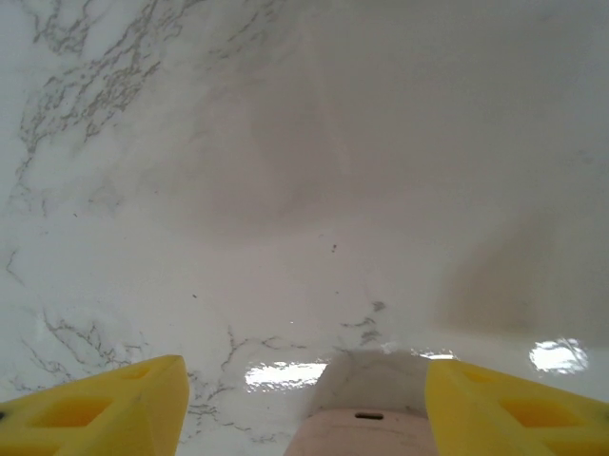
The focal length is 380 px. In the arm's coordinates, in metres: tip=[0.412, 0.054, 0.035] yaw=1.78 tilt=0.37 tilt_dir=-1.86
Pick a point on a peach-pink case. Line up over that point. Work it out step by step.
Peach-pink case: at (367, 413)
Spot straight below the gripper: (332, 325)
Error right in the image ~ 0.012 m
Error up in the image ~ -0.028 m
Image right, in the arm's axes = (cos(yaw), sin(yaw)) = (cos(1.78), sin(1.78)) = (-0.208, 0.978)
Image up, in the arm's axes = (-sin(yaw), cos(yaw)) = (-0.978, -0.208)
Move = error right * image right + error up * image up = 0.012 * (-0.208, 0.978) + (-0.028) * (-0.978, -0.208) = (0.025, 0.018) m
Target = tip + move = (0.412, 0.054) + (0.025, 0.018) = (0.437, 0.072) m
Distance to move = sqrt(0.025**2 + 0.018**2) = 0.031 m
Lined up already (within 0.02 m)? 0.031 >= 0.02, so no
